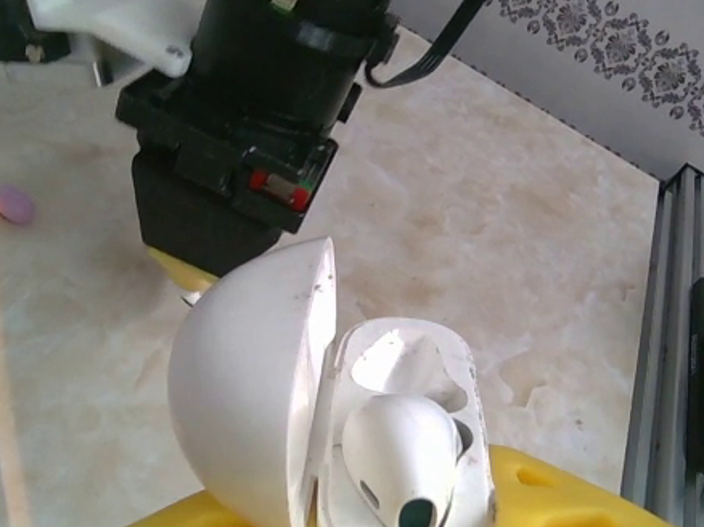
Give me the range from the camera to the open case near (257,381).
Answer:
6 cm
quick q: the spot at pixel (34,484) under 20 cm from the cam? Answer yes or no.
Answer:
No
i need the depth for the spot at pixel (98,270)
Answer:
33 cm
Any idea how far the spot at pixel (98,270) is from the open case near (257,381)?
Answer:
29 cm
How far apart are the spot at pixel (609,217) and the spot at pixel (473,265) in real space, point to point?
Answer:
18 cm
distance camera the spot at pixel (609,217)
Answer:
54 cm
